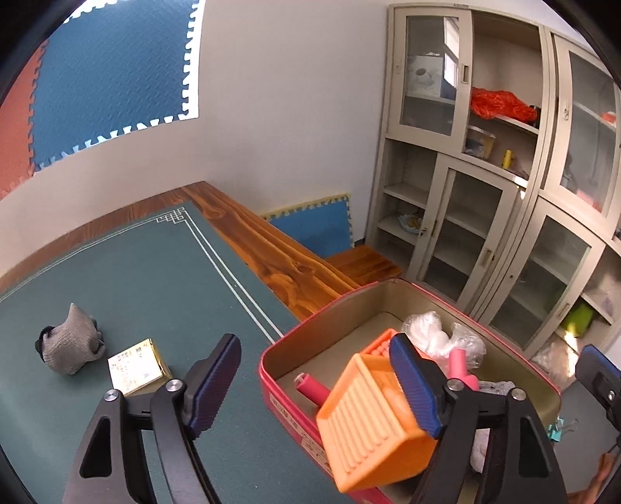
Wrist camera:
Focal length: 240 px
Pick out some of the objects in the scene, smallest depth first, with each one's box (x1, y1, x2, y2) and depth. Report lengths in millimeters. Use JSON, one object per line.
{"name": "small yellow box", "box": [108, 338, 173, 396], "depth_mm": 145}
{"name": "pink cylinder", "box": [448, 348, 479, 391], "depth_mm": 154}
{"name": "pink cylinder", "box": [294, 373, 330, 407], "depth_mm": 157}
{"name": "clear plastic bag", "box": [442, 323, 486, 369], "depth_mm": 177}
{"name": "clear plastic bag", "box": [401, 311, 449, 357], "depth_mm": 204}
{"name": "red storage box", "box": [258, 279, 560, 504], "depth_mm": 218}
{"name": "blue foam mat", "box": [266, 195, 353, 258], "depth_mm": 1157}

